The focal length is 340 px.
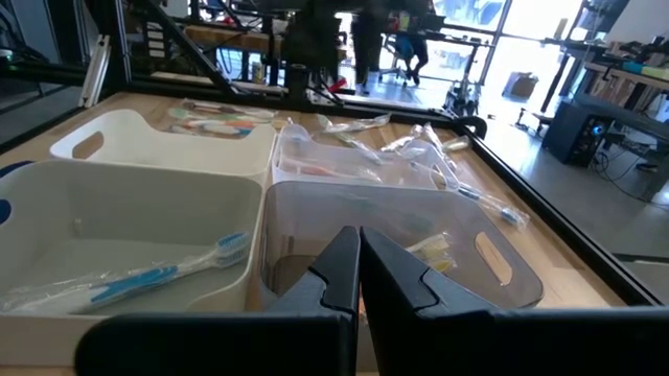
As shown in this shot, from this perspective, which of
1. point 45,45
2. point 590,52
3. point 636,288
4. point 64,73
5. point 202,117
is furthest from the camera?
point 590,52

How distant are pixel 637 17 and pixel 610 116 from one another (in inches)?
44.90

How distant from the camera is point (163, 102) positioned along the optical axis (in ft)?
2.21

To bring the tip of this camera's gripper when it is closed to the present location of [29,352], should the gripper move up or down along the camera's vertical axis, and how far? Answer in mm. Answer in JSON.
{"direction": "down", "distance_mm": 79}

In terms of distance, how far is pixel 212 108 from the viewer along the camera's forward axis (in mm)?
673

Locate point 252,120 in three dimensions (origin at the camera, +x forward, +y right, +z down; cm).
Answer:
(63.7, -14.7, -12.3)

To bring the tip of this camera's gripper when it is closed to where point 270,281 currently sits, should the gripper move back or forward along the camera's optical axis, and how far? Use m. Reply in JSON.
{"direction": "forward", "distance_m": 0.194}

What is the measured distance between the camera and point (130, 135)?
1.344 ft

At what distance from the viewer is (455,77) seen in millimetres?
3792

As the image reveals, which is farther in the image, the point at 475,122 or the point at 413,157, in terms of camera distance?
the point at 475,122

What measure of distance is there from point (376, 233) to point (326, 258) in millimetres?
23

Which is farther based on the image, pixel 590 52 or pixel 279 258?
pixel 590 52

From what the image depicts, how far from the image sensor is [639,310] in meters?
0.04

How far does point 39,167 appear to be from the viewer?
0.28 m

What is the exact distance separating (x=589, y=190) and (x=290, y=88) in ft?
9.26

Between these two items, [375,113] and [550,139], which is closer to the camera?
[375,113]

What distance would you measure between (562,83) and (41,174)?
4.41 m

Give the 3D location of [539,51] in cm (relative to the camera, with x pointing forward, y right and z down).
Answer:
(368.9, 227.6, -147.5)

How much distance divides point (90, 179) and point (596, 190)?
3269 mm

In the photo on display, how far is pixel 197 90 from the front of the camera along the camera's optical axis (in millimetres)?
712

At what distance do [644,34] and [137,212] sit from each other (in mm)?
4337

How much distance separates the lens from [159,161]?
16.86 inches

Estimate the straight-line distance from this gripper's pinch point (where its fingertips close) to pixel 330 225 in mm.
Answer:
226

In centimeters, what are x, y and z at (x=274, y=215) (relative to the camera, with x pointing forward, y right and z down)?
(30.7, -5.1, 2.6)

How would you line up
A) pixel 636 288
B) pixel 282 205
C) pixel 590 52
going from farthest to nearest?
pixel 590 52 > pixel 636 288 > pixel 282 205

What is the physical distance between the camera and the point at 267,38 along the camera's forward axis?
1.57m

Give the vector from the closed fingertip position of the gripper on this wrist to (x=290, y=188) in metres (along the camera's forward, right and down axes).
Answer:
(0.202, -0.048, -0.017)
